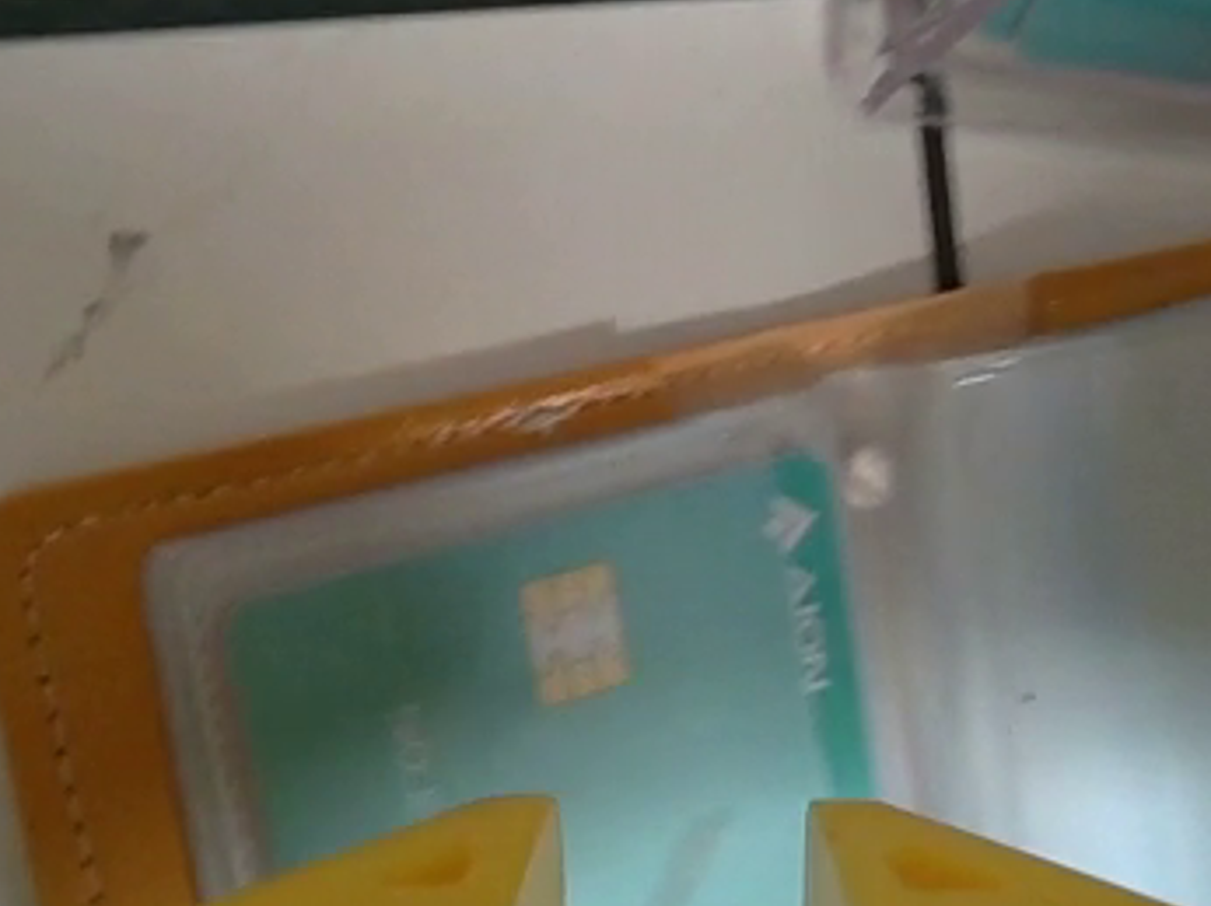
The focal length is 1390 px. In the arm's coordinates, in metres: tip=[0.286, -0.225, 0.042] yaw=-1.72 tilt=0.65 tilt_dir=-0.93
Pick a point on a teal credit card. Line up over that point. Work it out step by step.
Teal credit card: pixel (572, 669)
Where the gripper would land: (517, 745)
Gap right in the picture ≈ 0.005 m
Gap up in the picture ≈ 0.006 m
Picture right, in the arm's axes = (cos(yaw), sin(yaw)) = (cos(-1.72), sin(-1.72)) = (-0.149, -0.989)
Picture up, in the arm's axes = (-sin(yaw), cos(yaw)) = (0.989, -0.149)
Move = gap right × picture right + gap up × picture up = 0.005 × (-0.149, -0.989) + 0.006 × (0.989, -0.149) = (0.005, -0.006) m
New position = tip + move = (0.286, -0.225) + (0.005, -0.006) = (0.291, -0.231) m
Length of the move = √(0.005² + (-0.006)²) = 0.008 m
Lined up to begin with (within 0.02 m)? 0.008 < 0.02, so yes
